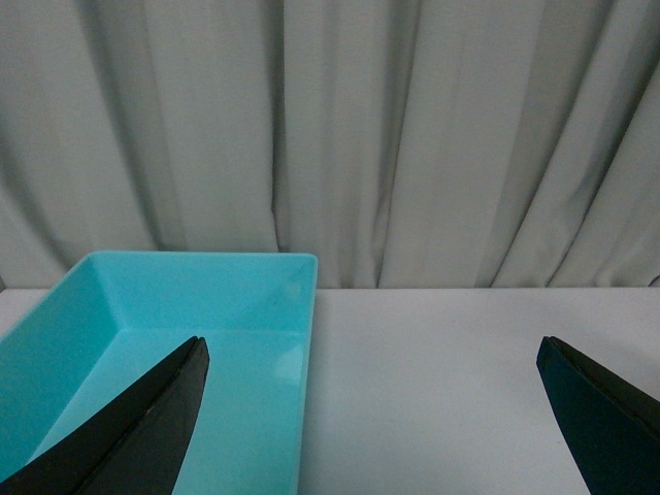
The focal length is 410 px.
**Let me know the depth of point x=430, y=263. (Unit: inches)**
20.2

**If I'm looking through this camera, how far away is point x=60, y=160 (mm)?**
436

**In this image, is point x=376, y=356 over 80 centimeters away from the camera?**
No.

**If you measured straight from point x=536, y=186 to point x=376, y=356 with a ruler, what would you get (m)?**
0.260

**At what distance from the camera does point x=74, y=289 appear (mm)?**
401

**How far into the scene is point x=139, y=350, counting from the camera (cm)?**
44.5

